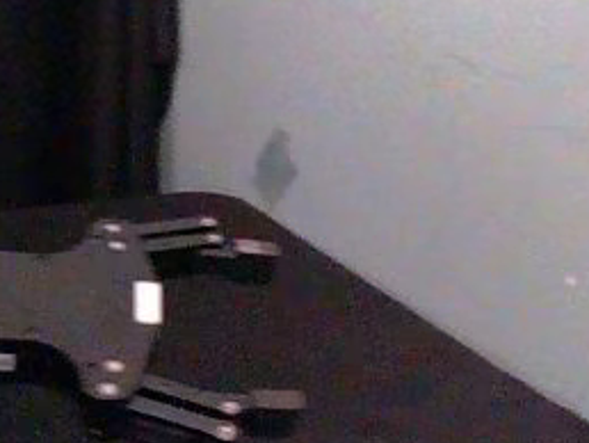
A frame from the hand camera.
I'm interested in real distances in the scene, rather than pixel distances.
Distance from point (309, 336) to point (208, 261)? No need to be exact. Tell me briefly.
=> 25 cm or so.
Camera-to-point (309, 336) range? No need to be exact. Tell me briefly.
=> Estimated at 60 cm.
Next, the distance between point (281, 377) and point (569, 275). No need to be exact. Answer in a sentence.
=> My estimate is 18 cm.
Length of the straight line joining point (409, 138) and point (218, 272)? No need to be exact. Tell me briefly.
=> approx 30 cm
